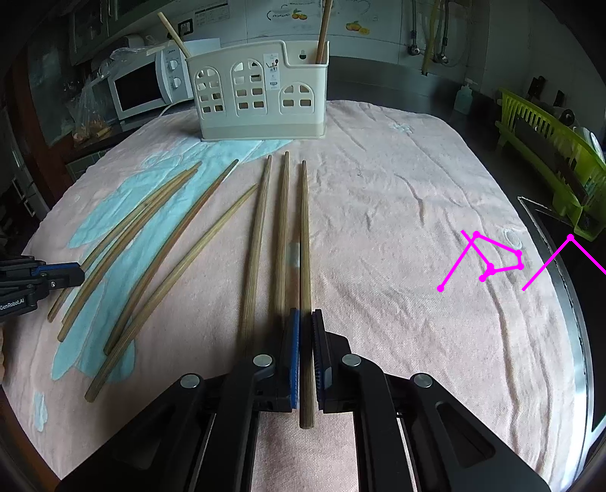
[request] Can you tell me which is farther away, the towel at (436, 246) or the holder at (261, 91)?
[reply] The holder
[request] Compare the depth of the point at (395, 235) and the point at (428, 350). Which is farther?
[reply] The point at (395, 235)
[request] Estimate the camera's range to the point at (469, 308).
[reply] ~13.1 cm
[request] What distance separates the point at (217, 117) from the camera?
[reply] ~27.7 cm
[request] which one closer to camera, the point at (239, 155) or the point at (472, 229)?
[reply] The point at (472, 229)
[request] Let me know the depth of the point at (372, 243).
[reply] ~17.0 cm
